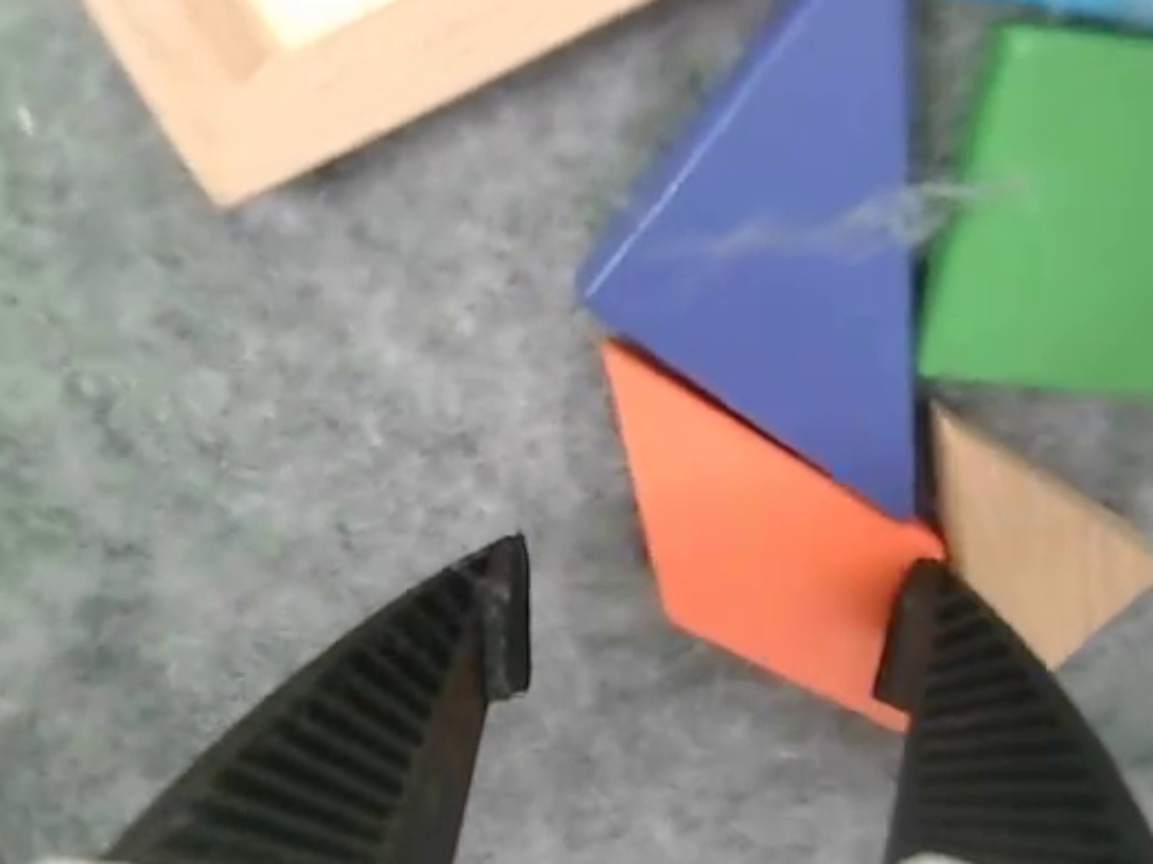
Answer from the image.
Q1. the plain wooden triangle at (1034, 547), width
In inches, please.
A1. 0.6in

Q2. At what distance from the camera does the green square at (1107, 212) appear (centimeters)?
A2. It's roughly 9.7cm from the lens.

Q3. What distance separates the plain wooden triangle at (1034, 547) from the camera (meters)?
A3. Estimated at 0.114m.

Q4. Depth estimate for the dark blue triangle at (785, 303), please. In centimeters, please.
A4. It's about 10.3cm away.

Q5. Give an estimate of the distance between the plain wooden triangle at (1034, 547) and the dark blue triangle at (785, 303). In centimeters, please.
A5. It's about 4.2cm.

